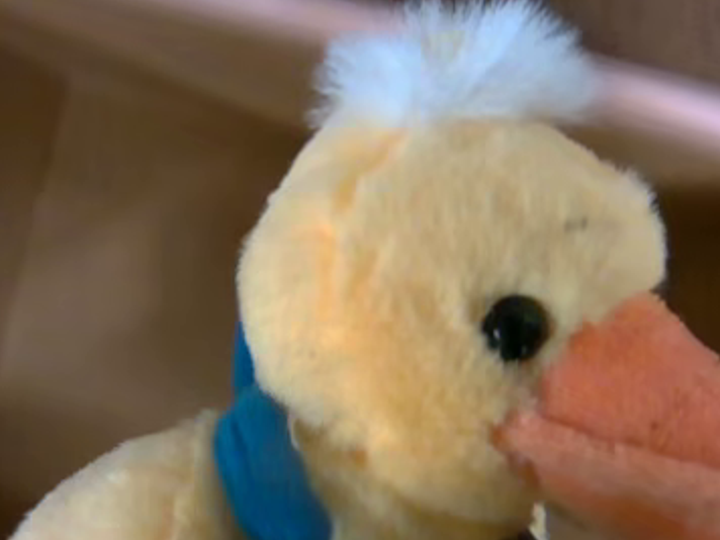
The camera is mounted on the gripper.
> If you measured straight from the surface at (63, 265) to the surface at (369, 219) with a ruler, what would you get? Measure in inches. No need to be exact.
About 6 inches.
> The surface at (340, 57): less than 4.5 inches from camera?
Yes.
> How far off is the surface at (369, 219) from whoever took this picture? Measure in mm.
About 73 millimetres.
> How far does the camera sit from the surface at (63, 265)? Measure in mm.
About 201 millimetres.
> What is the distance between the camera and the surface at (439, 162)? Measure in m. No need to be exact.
About 0.07 metres.
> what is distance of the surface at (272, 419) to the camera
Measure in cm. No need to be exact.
About 8 centimetres.
